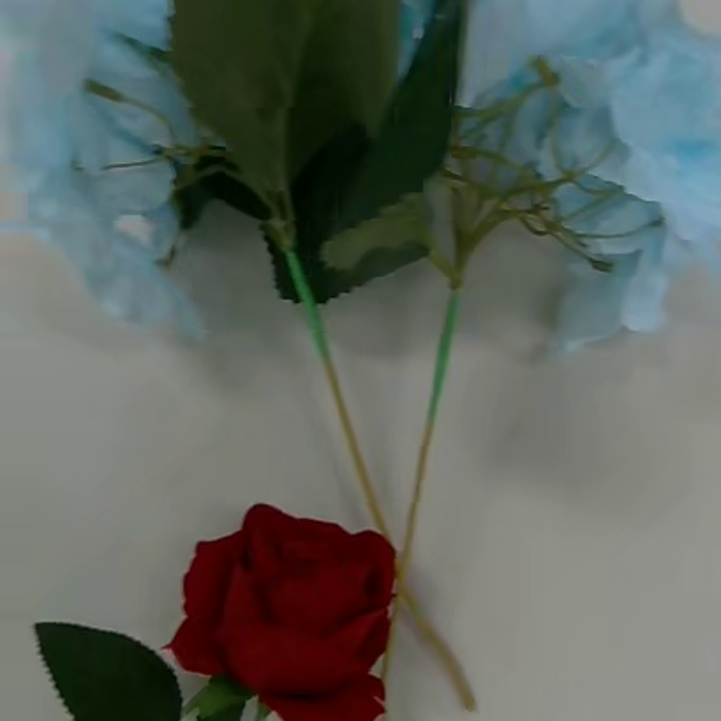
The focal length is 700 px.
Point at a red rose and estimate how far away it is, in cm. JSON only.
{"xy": [307, 619], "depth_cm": 24.1}
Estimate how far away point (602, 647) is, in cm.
27.9
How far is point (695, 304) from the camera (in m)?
0.27
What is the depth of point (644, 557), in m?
0.27
